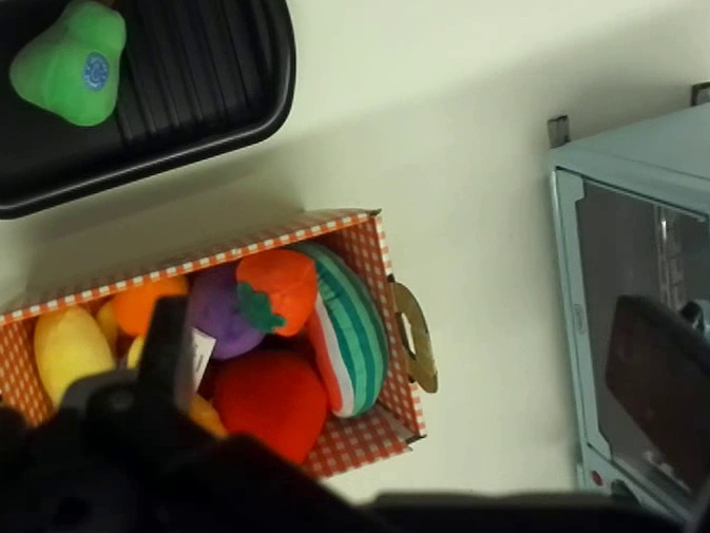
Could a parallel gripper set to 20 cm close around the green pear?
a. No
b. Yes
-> b
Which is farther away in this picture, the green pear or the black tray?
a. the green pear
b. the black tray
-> b
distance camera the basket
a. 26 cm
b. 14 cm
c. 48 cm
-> c
